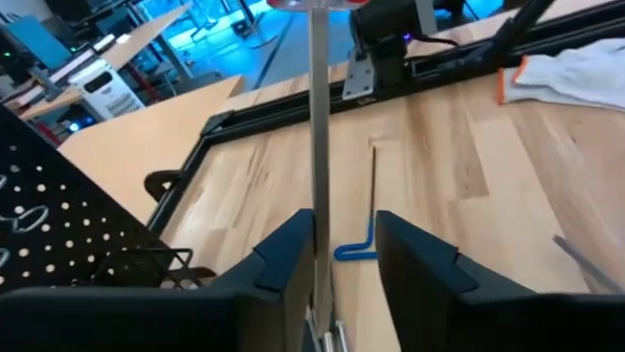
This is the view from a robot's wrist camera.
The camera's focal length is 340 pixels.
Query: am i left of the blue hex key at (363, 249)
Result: yes
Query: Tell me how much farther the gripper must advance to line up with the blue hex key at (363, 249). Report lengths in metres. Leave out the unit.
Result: 0.204
